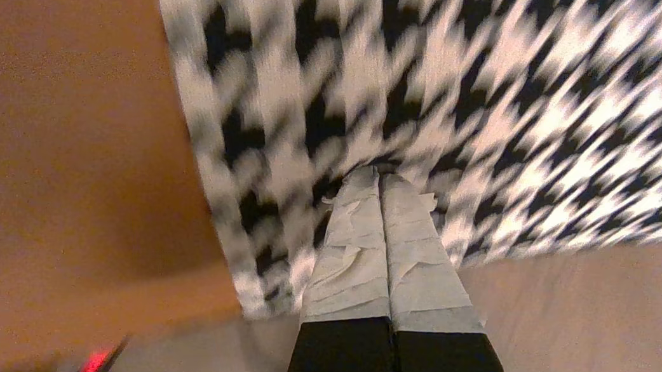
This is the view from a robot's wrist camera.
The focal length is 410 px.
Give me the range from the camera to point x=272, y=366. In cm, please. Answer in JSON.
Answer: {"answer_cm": 77.8}
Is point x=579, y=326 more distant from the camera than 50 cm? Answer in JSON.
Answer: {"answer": true}
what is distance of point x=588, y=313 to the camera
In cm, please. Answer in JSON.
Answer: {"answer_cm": 94.2}
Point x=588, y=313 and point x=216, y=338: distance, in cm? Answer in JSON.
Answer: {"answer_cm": 82.5}
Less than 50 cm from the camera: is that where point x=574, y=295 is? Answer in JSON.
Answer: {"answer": false}
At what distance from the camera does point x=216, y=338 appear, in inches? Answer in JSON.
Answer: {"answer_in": 30.1}
